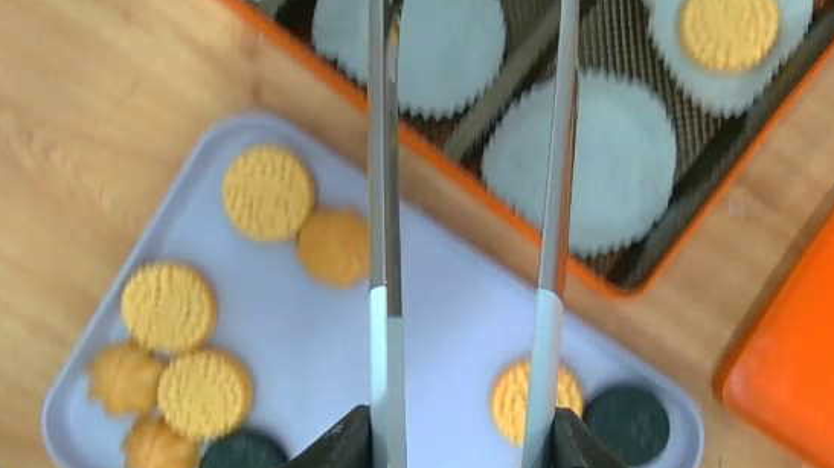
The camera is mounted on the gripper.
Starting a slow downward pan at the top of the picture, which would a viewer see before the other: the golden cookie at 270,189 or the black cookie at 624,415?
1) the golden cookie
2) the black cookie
1

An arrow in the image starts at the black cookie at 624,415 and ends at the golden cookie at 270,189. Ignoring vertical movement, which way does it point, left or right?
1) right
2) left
2

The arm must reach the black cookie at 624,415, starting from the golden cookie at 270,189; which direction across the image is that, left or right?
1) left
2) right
2

